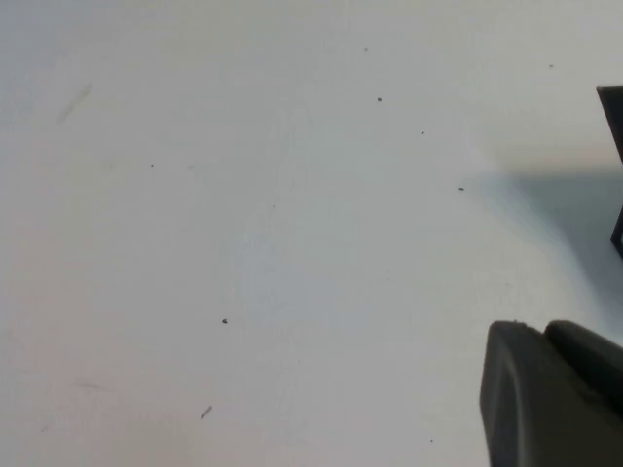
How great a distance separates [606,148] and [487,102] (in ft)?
0.281

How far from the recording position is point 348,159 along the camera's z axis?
0.375 metres

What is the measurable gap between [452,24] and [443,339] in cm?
34.4

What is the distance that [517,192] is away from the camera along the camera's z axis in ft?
1.125

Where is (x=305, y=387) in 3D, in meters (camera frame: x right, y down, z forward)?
(-0.001, 0.060, 0.252)

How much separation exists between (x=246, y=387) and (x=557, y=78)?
335 mm

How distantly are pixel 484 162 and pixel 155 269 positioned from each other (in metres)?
0.207

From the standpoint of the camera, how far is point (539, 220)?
12.77 inches

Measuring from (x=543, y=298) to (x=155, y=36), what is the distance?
40.0cm

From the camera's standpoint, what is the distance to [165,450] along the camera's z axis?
0.767 ft

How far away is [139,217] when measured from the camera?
0.341 metres

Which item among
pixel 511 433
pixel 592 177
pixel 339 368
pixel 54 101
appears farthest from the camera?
pixel 54 101

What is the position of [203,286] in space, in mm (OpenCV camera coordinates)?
(-53, 20, 299)

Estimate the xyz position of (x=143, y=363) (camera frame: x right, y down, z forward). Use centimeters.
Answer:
(-7.4, 5.2, 26.5)

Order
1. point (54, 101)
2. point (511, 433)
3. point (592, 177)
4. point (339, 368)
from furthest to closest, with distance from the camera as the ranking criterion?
point (54, 101) > point (592, 177) > point (339, 368) > point (511, 433)

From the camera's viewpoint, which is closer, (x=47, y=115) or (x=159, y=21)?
(x=47, y=115)

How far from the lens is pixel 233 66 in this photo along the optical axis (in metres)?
0.474

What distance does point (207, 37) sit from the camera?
51.6cm

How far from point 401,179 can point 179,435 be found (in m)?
0.198

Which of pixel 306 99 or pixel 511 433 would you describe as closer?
pixel 511 433

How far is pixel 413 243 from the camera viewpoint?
315 millimetres

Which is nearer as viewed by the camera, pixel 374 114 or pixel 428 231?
pixel 428 231

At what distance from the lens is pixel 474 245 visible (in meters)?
0.311
